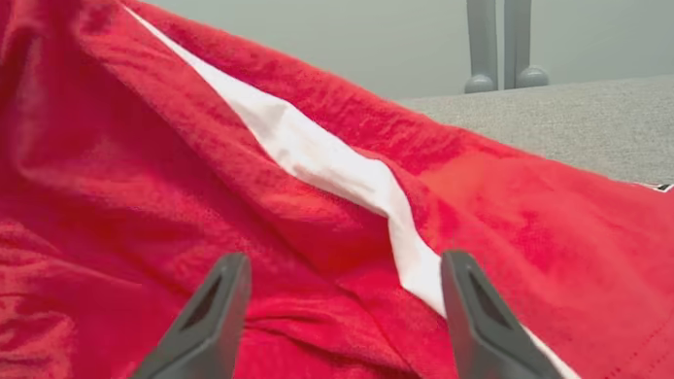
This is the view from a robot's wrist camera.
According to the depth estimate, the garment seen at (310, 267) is 19.6 cm from the camera.
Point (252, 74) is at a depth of 20.0 cm.
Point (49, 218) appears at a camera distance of 16.7 cm.
